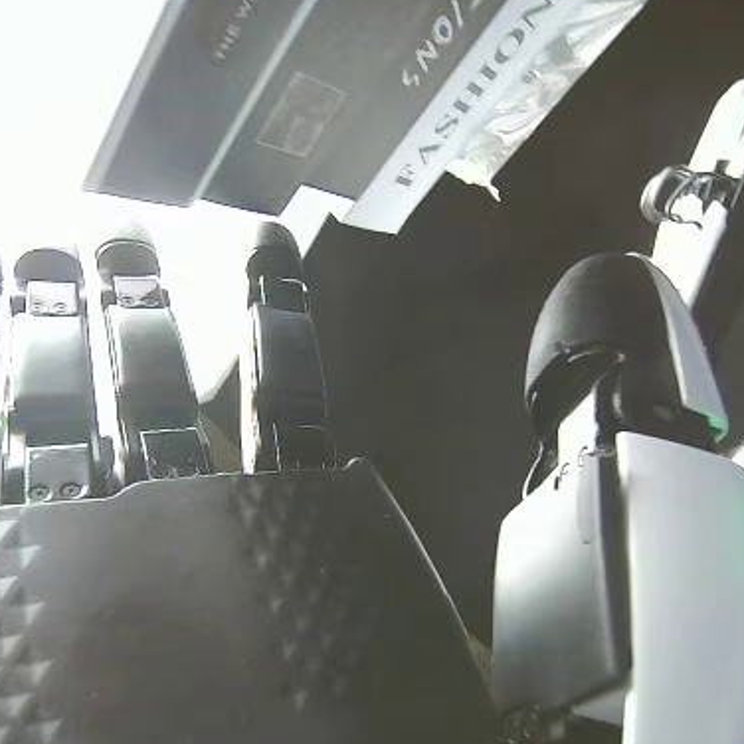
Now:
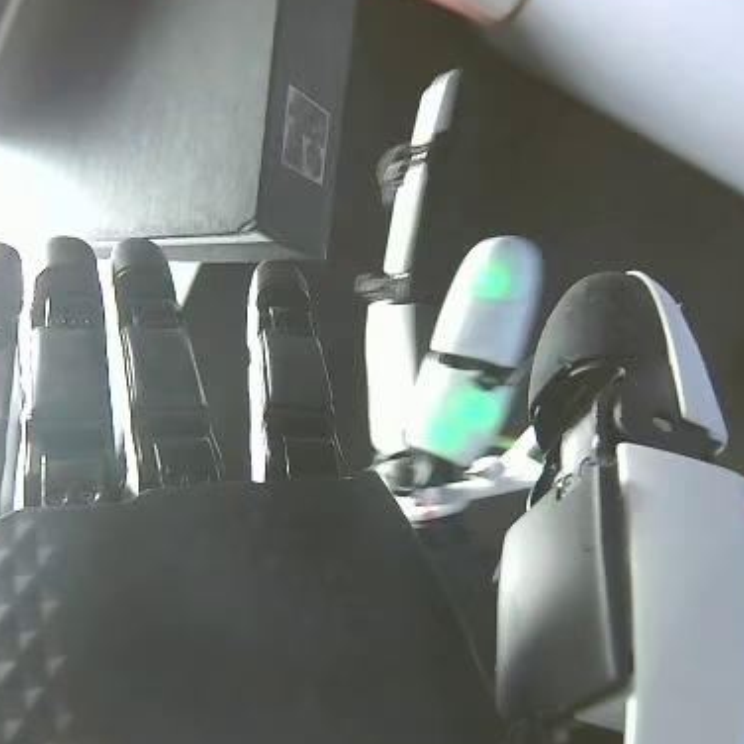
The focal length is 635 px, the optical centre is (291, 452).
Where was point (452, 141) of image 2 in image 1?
out of view
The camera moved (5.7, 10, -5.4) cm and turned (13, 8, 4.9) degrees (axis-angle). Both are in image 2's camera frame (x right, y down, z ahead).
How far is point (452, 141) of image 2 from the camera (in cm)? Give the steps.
In image 1: out of view, so can't triangulate
Depth ≈ 32.0 cm
